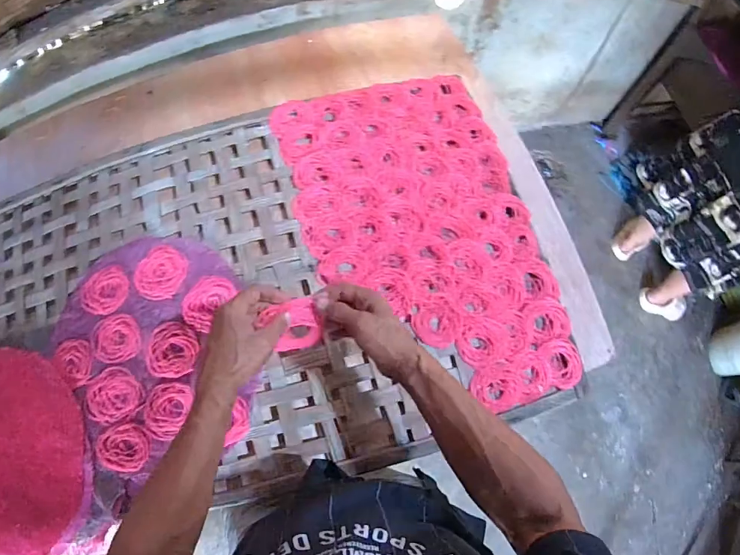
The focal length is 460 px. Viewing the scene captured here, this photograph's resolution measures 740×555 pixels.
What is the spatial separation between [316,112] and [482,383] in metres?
0.49

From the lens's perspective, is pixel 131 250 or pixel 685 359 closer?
pixel 131 250

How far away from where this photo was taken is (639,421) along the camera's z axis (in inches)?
50.59

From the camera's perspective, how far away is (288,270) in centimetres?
64.4

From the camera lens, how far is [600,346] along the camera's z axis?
66.2 cm

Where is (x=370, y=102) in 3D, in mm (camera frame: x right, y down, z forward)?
(7, -293, 732)

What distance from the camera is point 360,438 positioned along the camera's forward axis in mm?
587

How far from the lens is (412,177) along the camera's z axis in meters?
0.70

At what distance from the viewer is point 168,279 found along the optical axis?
0.62 meters

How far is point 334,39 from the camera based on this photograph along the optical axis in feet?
2.58

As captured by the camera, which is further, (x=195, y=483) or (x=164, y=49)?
(x=164, y=49)

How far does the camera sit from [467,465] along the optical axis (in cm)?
42.1

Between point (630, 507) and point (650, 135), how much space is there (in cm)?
132.3

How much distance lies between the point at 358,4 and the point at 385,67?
17.7 centimetres

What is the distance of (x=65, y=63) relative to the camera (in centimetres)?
67.3

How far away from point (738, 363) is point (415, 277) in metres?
1.40

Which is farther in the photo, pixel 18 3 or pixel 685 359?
pixel 685 359

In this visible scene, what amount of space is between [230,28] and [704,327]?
1.76m

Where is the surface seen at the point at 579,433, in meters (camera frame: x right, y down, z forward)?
(0.671, 0.460, 1.274)

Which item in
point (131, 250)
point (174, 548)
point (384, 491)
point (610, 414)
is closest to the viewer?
point (174, 548)

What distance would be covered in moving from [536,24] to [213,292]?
105.1cm

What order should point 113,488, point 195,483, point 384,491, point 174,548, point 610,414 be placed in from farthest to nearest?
1. point 610,414
2. point 113,488
3. point 384,491
4. point 195,483
5. point 174,548

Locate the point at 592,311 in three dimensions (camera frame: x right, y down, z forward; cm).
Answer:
(36.2, 4.6, 68.1)
